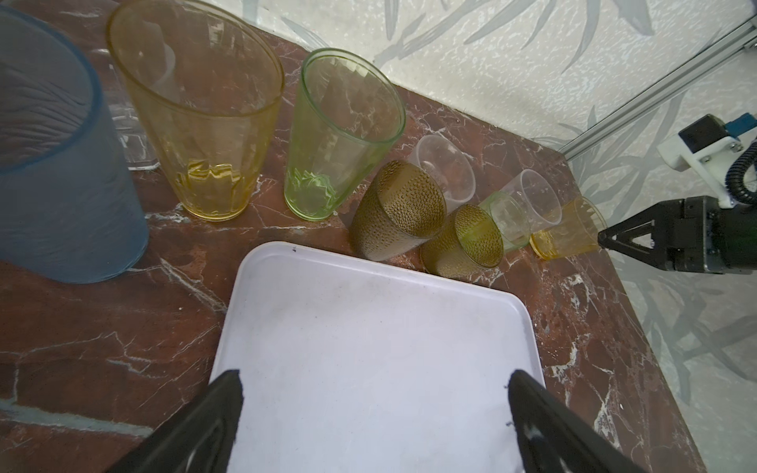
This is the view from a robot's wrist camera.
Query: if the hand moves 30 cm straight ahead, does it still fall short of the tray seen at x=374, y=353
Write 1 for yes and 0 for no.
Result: 0
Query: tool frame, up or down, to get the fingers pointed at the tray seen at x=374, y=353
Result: down
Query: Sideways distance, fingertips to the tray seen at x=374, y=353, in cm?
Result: 0.2 cm to the left
